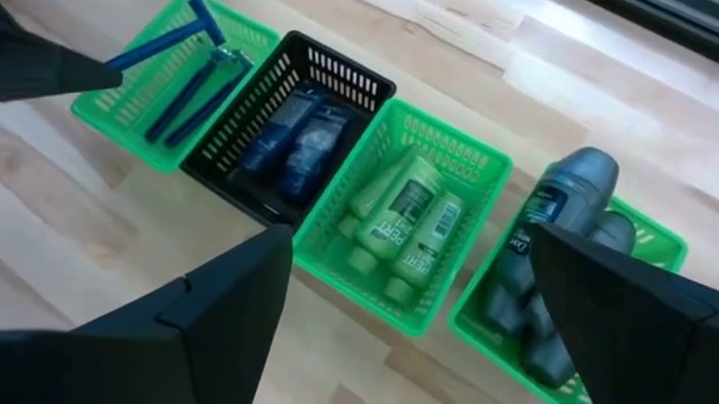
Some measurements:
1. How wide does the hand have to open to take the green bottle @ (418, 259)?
approximately 0.026 m
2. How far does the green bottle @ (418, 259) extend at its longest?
approximately 0.095 m
